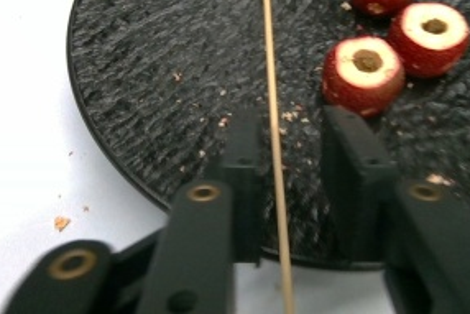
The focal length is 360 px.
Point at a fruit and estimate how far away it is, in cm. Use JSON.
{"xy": [362, 68], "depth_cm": 13.2}
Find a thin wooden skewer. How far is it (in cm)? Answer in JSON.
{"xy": [281, 226], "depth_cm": 10.5}
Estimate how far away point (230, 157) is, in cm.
7.8
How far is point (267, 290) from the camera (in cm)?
11.7
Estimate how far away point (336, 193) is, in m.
0.088
